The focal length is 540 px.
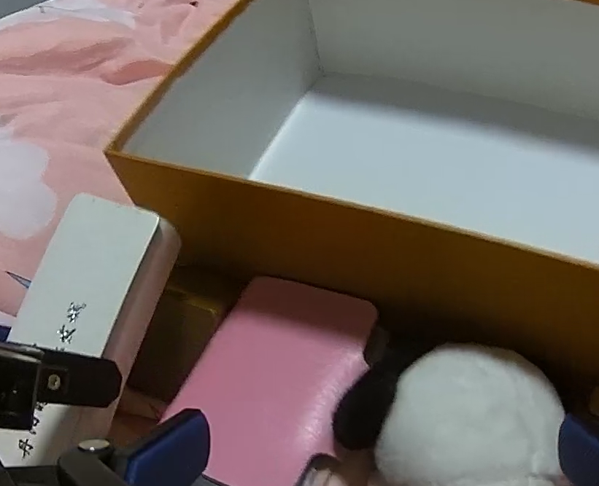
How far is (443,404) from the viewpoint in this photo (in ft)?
0.608

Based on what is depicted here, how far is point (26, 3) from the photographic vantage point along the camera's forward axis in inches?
48.98

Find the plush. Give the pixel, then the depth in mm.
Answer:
(468, 436), 177 mm

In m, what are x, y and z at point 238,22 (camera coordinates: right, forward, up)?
(-0.042, 0.325, 0.139)

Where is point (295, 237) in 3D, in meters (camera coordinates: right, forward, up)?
(-0.002, 0.238, 0.003)

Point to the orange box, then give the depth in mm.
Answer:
(468, 261), 197 mm

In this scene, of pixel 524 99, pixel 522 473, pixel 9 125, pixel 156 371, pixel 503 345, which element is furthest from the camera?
pixel 524 99

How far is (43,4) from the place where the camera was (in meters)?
0.542

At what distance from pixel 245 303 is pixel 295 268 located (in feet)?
0.094

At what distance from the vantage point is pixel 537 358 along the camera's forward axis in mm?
227

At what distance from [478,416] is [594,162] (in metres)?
0.235

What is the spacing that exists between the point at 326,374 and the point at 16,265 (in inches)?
7.15

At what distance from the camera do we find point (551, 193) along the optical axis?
32.3 centimetres

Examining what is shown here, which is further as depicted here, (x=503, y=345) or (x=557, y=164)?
(x=557, y=164)

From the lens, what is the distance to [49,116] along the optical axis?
33.7cm

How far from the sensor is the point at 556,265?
17.5cm

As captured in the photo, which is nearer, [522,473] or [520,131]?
[522,473]

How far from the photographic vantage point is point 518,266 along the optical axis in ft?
0.607

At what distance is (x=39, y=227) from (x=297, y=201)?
16.5 centimetres
